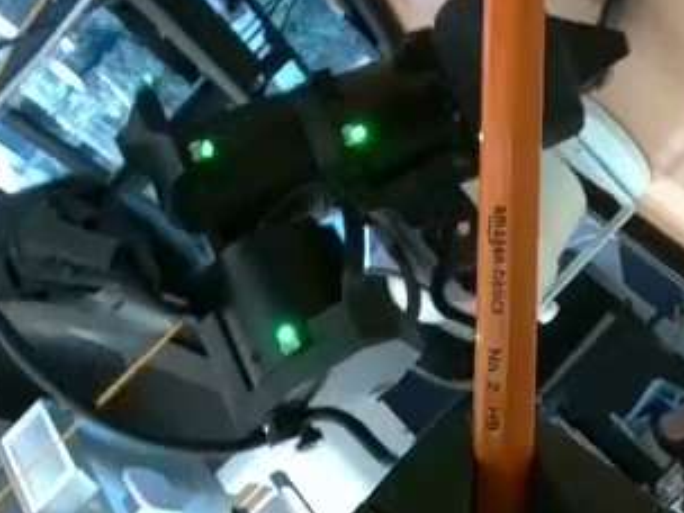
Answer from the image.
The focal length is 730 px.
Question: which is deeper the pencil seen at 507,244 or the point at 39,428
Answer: The point at 39,428.

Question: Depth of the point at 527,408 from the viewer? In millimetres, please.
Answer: 83 millimetres.

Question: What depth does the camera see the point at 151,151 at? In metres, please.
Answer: 0.308 metres.

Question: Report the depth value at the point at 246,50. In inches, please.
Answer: 42.0 inches.

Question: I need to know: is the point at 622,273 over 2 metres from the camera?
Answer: Yes.

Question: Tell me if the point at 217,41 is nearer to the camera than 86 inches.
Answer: Yes.

